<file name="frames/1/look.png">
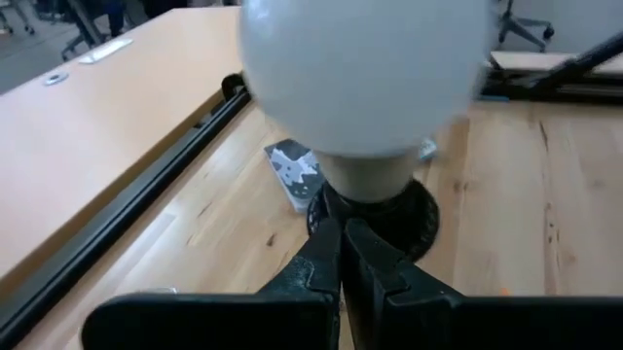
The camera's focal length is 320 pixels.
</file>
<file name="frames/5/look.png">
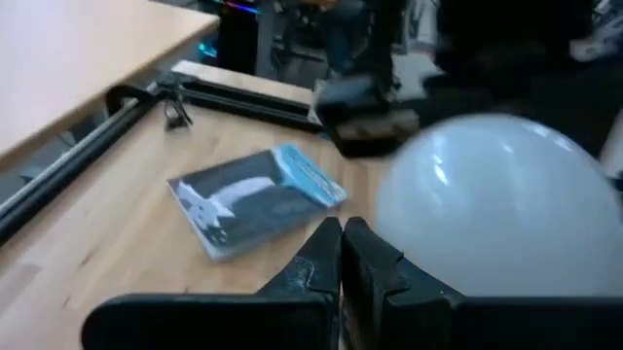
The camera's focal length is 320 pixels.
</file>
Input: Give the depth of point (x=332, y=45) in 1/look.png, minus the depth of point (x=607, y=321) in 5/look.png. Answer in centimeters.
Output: 2.9 centimeters
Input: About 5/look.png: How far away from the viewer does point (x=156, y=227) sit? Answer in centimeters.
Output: 38.8 centimeters
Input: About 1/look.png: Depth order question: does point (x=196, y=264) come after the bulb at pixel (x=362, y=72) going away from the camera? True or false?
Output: true
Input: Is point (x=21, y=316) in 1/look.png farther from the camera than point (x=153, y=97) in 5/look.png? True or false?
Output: false
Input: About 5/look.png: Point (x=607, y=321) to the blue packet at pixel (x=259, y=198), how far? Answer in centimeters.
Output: 42.8 centimeters
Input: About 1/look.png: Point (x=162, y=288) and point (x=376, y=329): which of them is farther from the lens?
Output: point (x=162, y=288)
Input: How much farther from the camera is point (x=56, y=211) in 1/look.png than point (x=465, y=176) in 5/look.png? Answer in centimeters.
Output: 39.9 centimeters
